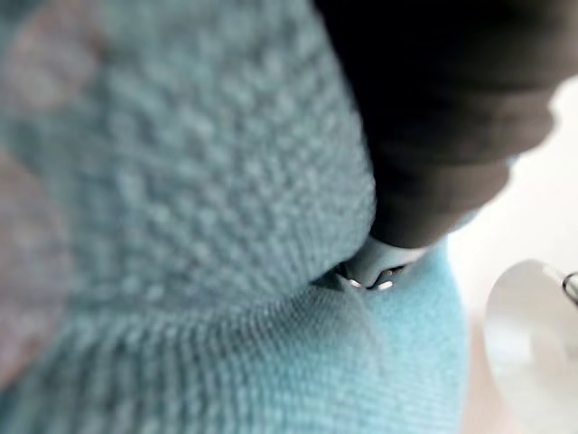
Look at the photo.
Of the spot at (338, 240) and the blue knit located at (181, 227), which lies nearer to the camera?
The blue knit located at (181, 227).
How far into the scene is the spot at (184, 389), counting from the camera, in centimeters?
5.0 cm.
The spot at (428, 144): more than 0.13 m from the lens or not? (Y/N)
N.
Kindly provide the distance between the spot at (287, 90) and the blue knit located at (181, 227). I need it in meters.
0.032 m.
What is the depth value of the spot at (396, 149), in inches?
2.6 in.
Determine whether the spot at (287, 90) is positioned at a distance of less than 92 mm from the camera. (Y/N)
Y.
